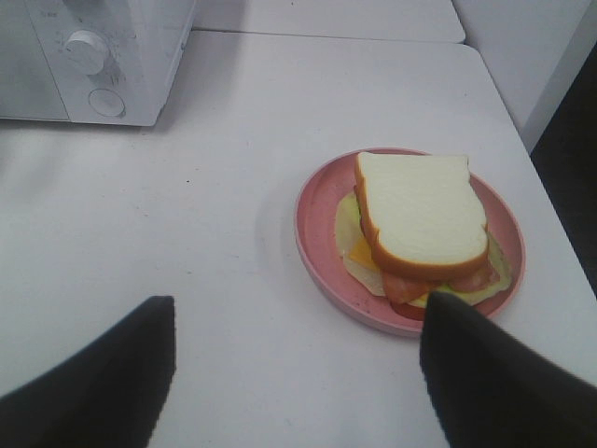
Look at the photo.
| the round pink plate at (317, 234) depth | 44cm |
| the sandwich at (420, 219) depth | 40cm |
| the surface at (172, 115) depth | 56cm |
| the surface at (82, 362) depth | 8cm |
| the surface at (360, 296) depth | 40cm |
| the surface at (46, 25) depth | 43cm |
